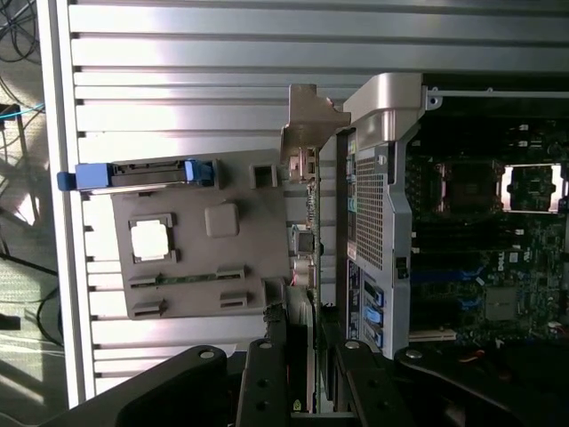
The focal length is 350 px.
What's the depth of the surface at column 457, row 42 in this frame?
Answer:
About 18.2 inches from the camera.
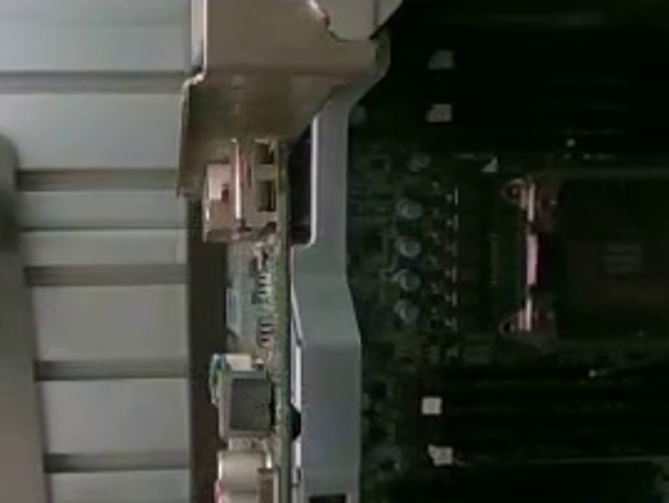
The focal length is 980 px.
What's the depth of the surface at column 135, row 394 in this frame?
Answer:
About 16.0 inches from the camera.
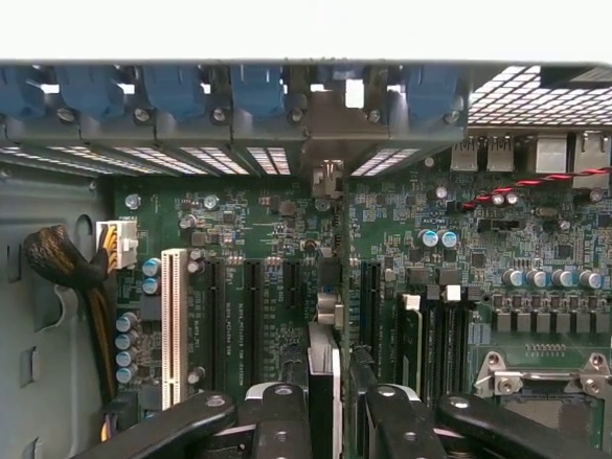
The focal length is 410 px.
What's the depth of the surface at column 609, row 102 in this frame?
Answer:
About 5.8 inches from the camera.
